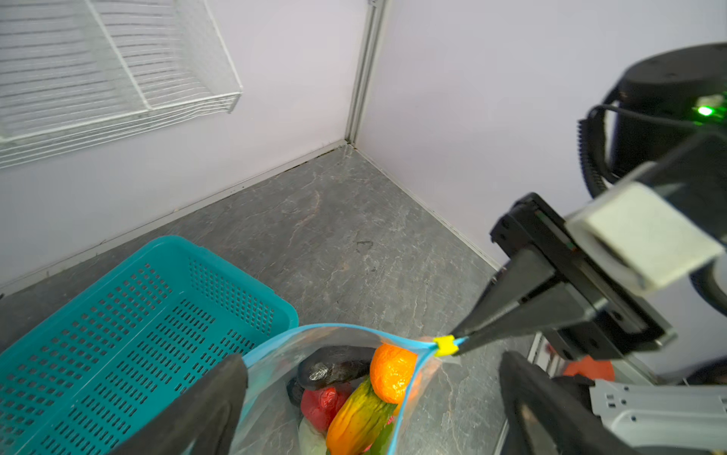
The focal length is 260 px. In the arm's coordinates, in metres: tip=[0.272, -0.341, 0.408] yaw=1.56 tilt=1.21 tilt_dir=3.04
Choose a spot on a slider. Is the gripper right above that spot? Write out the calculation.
Slider: pixel (444, 345)
Spot straight below the gripper: (306, 446)
Gap right in the image: about 0.059 m
Gap up in the image: about 0.027 m
Image right, in the arm's axes = (cos(yaw), sin(yaw)) = (cos(1.56), sin(1.56)) = (0.011, 1.000)
Image up, in the arm's axes = (-sin(yaw), cos(yaw)) = (-1.000, 0.011)
Move = gap right * image right + gap up * image up = 0.059 * (0.011, 1.000) + 0.027 * (-1.000, 0.011) = (-0.026, 0.059) m
Target = tip + move = (0.272, -0.341) + (-0.026, 0.059) = (0.246, -0.282) m
Distance to move = sqrt((-0.026)^2 + 0.059^2) = 0.064 m
Lined up (within 0.02 m)? 0.064 >= 0.02, so no
